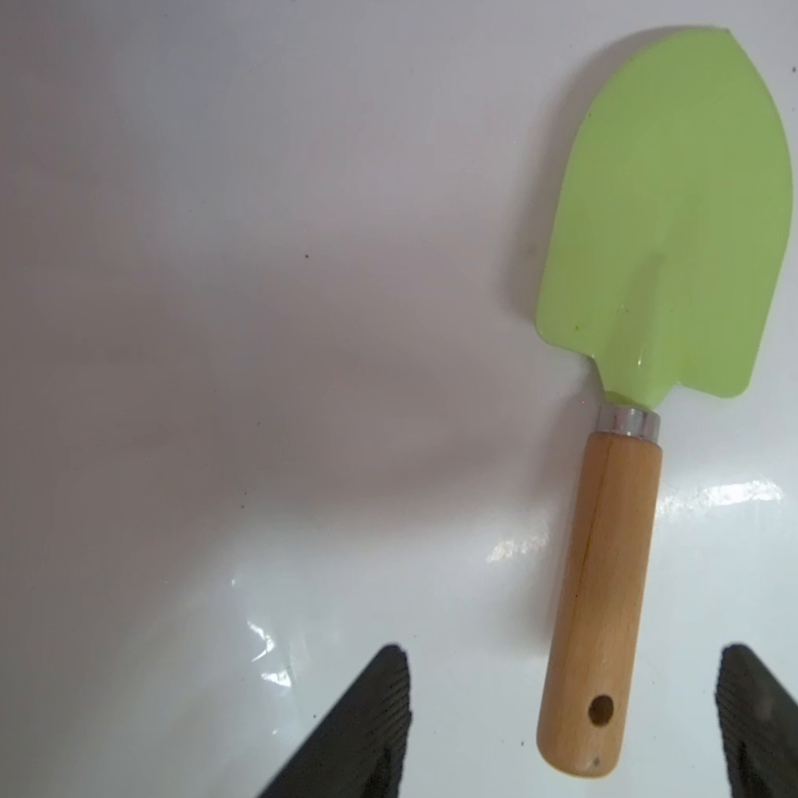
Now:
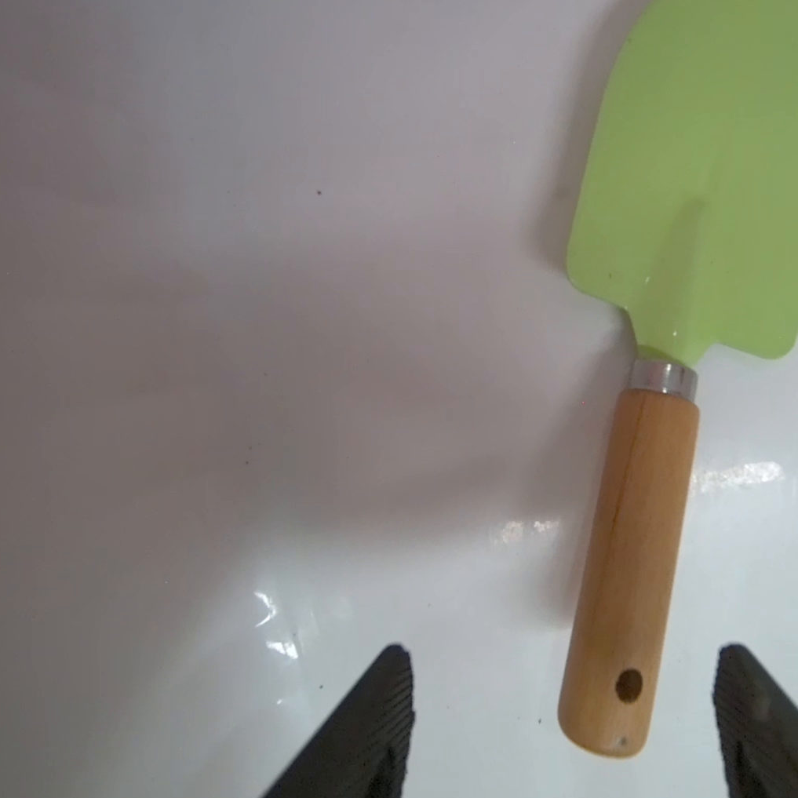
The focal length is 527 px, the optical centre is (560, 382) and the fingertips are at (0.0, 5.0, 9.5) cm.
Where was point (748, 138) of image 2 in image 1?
[700, 198]
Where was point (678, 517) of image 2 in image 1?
[643, 551]
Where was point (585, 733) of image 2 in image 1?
[561, 755]
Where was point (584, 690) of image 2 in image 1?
[560, 715]
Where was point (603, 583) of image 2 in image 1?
[576, 613]
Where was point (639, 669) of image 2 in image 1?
[610, 695]
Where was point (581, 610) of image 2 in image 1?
[557, 638]
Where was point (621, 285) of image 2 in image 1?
[587, 335]
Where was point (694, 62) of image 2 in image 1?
[650, 130]
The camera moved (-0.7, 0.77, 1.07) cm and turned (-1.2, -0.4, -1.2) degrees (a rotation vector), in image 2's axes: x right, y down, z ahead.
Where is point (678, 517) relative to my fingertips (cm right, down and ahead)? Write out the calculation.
In image 1: (643, 551)
Lens distortion: small
Corrected for the turn = (643, 551) rotated by (1.2, 0.4, 1.2) degrees = (643, 541)
Shift in x = 643 − 678 = -35 px
Pixels from centre = 643 − 560 = 83 px
Depth = (focal length × move right − pixels from centre × move ahead) / shift = (527 × (-0.7) − 83 × 1.07) / (-35) = (-368.9 − 88.81) / (-35) = -457.71 / (-35) = 13.1 cm
Right of the camera ≈ 2.9 cm
Down from the camera ≈ 3.1 cm
Offset = (right, down, depth) − fingertips = (2.9, 3.1, 13.1) − (0.0, 5.0, 9.5) = (2.9, -1.9, 3.6) cm
Would closing now pinch that exact spot? no
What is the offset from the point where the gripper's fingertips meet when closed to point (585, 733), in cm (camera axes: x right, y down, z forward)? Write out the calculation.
In image 1: (561, 755)
Lens distortion: small
Corrected for the turn = (561, 755) rotated by (1.2, 0.4, 1.2) degrees = (557, 739)
Shift in x = 557 − 585 = -28 px
Pixels from centre = 557 − 560 = -3 px
Depth = (focal length × move right − pixels from centre × move ahead) / shift = (527 × (-0.7) − (-3) × 1.07) / (-28) = (-368.9 − (-3.21)) / (-28) = -365.69 / (-28) = 13.1 cm
Right of the camera ≈ 0.6 cm
Down from the camera ≈ 8.2 cm
Offset = (right, down, depth) − fingertips = (0.6, 8.2, 13.1) − (0.0, 5.0, 9.5) = (0.6, 3.2, 3.6) cm
Would closing now pinch that exact spot? no
